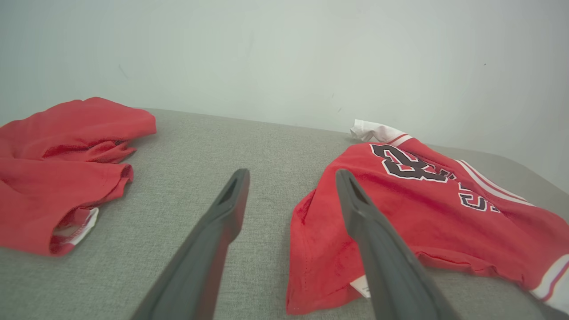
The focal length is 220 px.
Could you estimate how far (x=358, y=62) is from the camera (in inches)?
22.17

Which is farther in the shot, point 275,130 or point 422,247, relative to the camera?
point 275,130

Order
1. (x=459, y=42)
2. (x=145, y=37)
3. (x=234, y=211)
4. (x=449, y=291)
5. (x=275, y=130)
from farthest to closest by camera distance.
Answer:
(x=459, y=42), (x=145, y=37), (x=275, y=130), (x=449, y=291), (x=234, y=211)

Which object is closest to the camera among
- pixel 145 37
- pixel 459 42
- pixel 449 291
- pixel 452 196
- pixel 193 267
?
pixel 193 267

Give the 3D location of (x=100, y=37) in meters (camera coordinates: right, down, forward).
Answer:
(-0.425, -0.269, 0.484)

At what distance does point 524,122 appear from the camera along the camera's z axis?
0.700m

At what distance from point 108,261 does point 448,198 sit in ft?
1.102

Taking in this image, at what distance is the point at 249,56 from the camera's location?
0.533m

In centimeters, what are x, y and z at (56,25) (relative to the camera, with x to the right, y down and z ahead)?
(-51.9, -29.1, 46.2)

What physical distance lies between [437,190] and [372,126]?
15.8 cm

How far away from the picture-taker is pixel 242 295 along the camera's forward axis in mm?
161

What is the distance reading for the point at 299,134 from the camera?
40.2 centimetres

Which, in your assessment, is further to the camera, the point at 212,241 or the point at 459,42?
the point at 459,42

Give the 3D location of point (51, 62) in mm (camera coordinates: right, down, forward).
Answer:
(-567, -221, 498)

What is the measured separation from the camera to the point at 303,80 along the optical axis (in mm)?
574

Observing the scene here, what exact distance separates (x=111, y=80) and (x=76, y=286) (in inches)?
21.83

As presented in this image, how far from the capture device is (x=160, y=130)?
334 mm

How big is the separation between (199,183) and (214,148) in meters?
0.079

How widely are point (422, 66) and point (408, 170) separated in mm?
463

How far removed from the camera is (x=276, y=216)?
222mm

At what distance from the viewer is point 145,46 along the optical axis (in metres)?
0.502

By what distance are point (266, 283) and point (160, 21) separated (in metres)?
0.573

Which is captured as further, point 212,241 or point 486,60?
point 486,60
